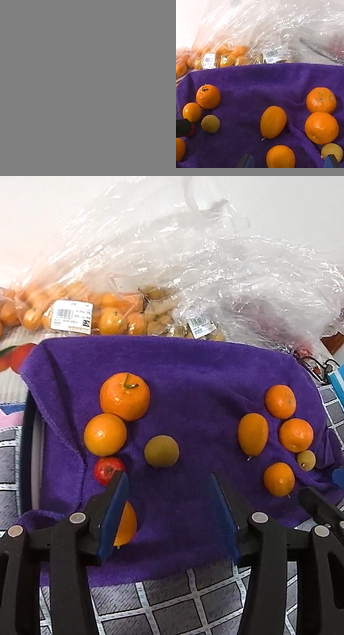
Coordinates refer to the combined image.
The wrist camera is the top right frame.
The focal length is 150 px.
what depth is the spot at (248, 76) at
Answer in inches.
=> Close to 10.8 in.
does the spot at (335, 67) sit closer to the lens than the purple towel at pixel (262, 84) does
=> yes
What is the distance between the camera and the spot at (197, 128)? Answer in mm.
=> 224 mm, roughly.
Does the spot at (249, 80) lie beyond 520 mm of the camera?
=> no
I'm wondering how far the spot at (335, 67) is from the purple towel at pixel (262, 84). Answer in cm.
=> Somewhere around 12.9 cm.
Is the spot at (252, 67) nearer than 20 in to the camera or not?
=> yes
